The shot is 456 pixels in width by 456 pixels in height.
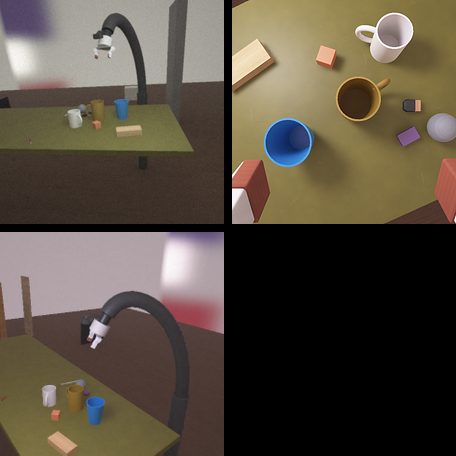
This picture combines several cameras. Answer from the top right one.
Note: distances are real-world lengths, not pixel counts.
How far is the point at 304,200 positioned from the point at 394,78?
32.7 centimetres

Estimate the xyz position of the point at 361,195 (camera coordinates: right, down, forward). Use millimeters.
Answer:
(37, 177, 426)

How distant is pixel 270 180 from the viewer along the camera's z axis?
0.429m

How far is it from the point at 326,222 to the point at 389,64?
0.367 meters

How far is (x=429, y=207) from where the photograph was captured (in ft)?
3.696

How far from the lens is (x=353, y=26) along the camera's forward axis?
44.5 centimetres

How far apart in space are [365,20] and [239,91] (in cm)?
32.3

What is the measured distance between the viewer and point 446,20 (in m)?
0.443

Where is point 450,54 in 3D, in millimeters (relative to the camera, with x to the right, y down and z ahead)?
(229, -124, 439)

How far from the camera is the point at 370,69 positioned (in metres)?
0.439

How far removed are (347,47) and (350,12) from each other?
0.080 meters

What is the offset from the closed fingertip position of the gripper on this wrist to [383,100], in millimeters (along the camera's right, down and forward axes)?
(83, -55, 343)

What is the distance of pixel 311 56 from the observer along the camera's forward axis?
443mm

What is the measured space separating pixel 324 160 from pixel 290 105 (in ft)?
0.467

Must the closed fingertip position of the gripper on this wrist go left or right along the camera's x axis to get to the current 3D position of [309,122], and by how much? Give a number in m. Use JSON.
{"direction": "left", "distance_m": 0.078}

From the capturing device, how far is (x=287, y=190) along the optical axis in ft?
1.404

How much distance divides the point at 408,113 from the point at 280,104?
27.9 centimetres

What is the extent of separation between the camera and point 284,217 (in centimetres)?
42.5

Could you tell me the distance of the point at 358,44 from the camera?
17.43 inches

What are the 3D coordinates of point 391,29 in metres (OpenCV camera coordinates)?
(0.097, -0.170, 0.415)
